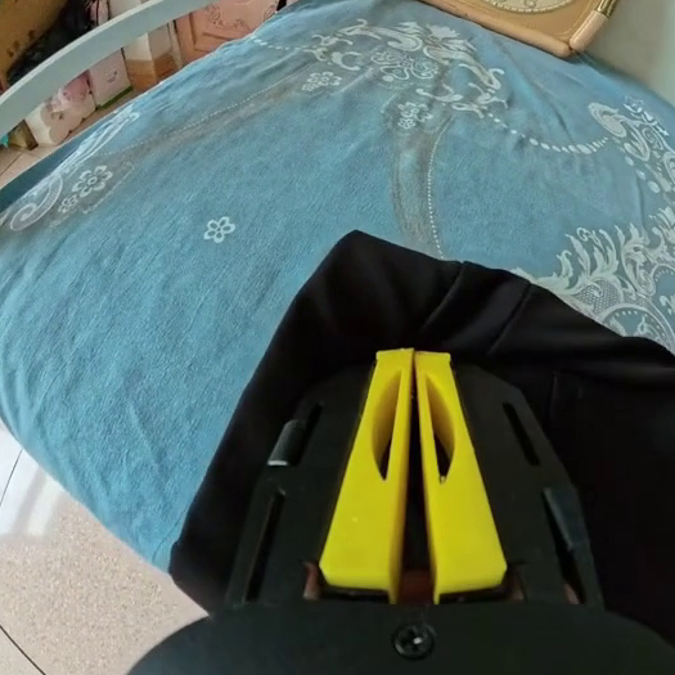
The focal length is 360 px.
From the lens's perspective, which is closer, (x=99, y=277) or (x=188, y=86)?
(x=99, y=277)

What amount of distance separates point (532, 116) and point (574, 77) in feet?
1.154

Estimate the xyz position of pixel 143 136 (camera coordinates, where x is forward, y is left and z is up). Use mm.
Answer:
(461, 299, 294)

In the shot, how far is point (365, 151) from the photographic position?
0.454 m

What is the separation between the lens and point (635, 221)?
17.31 inches

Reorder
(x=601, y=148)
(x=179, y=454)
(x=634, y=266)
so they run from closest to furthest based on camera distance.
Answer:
(x=179, y=454), (x=634, y=266), (x=601, y=148)

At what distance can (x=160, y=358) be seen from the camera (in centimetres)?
32.4

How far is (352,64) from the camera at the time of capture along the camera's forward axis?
0.564 meters

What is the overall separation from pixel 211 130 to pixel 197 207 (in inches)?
6.23

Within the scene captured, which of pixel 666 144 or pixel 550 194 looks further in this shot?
pixel 666 144

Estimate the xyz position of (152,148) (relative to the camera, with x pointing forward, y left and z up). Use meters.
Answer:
(0.449, 0.271, 0.265)

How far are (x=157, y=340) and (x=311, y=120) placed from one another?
36.9 centimetres

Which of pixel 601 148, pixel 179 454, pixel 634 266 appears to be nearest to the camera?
pixel 179 454

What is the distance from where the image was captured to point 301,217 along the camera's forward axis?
1.306 ft

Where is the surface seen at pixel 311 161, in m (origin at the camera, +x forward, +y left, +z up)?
(0.440, 0.040, 0.225)

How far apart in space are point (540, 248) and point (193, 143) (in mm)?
485

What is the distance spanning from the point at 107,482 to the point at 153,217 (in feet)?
0.940

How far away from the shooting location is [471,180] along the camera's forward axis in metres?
0.442

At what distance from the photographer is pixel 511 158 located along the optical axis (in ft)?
1.549

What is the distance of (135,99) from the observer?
20.08 inches

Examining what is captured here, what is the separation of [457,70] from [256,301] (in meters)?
0.628

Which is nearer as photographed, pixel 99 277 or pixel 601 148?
pixel 99 277

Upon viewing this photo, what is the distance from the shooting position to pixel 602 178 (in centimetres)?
47.8
